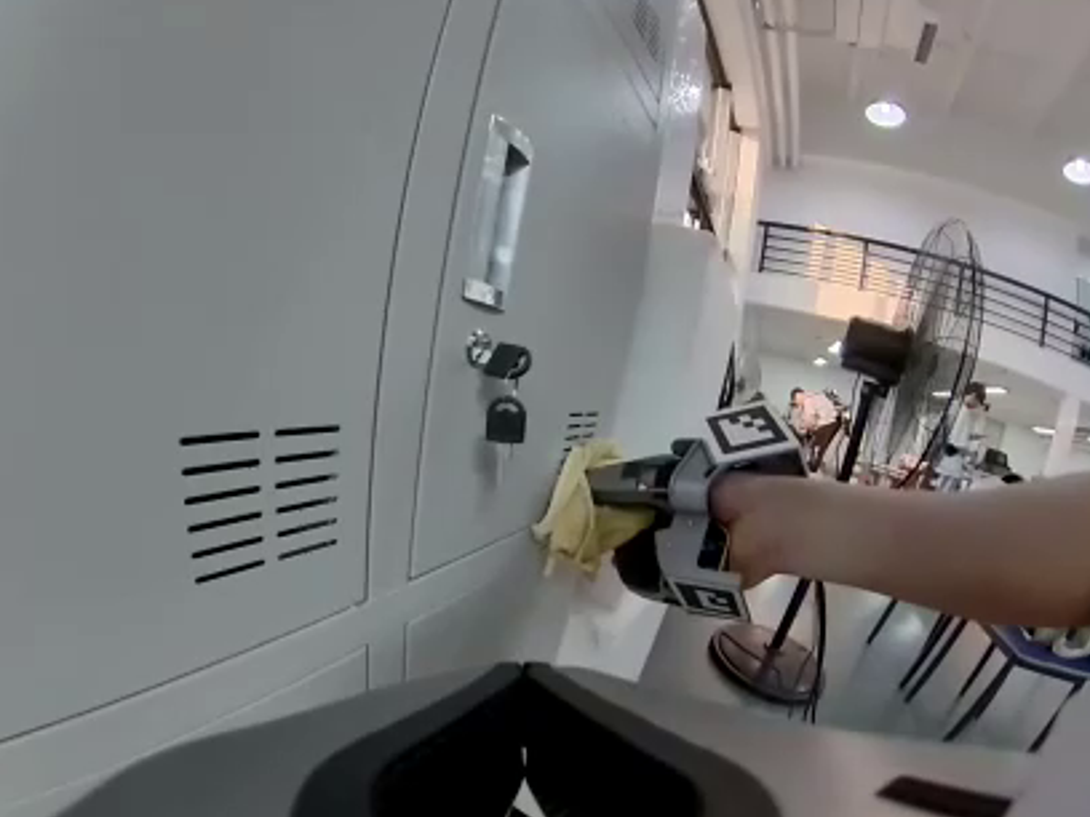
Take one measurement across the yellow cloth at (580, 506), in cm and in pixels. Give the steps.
Actual size ≈ 7.8 cm
Opposite edges: (557, 482), (618, 546)
Size in pixels = √((618 - 557)² + (546 - 482)²) = 88 px
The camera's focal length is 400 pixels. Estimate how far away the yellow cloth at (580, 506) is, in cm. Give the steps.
Distance = focal length × actual size / size in pixels = 400 × 7.8 / 88 = 35.5 cm
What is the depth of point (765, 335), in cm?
536.3
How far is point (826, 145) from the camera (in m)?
3.842
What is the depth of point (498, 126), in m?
0.185
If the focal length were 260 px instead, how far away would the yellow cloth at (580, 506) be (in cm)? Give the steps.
Distance = focal length × actual size / size in pixels = 260 × 7.8 / 88 = 23.0 cm
